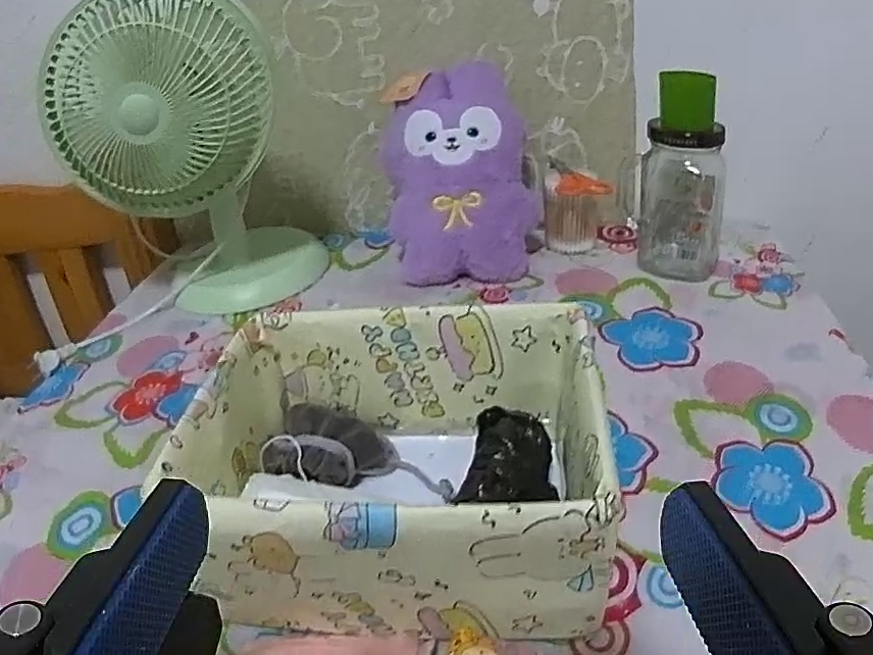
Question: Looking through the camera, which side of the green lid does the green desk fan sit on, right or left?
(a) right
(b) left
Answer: b

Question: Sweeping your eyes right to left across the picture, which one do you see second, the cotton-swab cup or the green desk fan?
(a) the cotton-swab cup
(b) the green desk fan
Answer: b

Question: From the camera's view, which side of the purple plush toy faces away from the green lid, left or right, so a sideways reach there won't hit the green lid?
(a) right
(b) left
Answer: b

